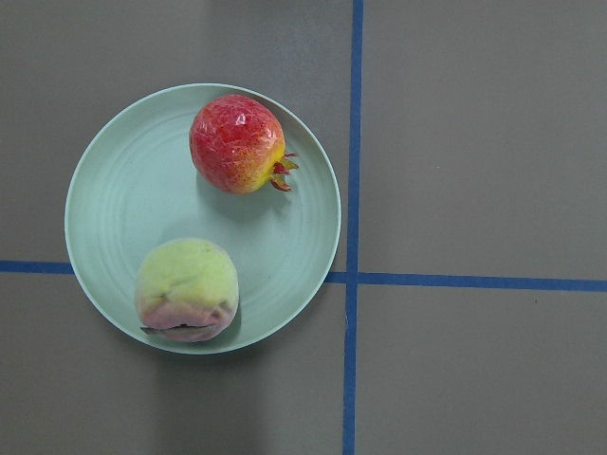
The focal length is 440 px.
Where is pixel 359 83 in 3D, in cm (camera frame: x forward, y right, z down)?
(42.1, 5.4, -13.7)

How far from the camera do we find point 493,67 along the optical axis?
0.43 m

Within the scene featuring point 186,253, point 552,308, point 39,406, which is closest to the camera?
point 186,253

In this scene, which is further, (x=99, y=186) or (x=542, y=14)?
(x=542, y=14)

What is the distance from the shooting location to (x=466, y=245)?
1.317ft

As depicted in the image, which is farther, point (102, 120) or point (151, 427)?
point (102, 120)

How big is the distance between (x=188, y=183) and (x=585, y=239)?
0.37 metres

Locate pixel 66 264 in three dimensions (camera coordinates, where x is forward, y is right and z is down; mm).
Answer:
(386, -209, 35)

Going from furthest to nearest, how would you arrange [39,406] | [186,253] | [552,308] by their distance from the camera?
[552,308] → [39,406] → [186,253]

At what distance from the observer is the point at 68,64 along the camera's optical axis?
1.357 feet

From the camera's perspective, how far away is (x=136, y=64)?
1.364ft

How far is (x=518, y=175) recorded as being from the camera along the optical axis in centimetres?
41.3

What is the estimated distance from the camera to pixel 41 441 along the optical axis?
1.196ft

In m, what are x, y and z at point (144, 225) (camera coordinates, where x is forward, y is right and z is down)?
(0.387, -0.141, -0.001)

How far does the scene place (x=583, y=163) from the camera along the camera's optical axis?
41.7 centimetres

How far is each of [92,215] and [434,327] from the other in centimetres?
31.3

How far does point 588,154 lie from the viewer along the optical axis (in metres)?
0.42

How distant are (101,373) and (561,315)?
410mm

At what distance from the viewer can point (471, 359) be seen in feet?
1.27

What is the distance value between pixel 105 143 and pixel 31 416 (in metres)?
0.24

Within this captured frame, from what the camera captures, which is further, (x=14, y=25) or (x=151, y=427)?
(x=14, y=25)

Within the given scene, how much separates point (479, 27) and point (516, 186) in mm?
164

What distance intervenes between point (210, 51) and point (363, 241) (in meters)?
0.23
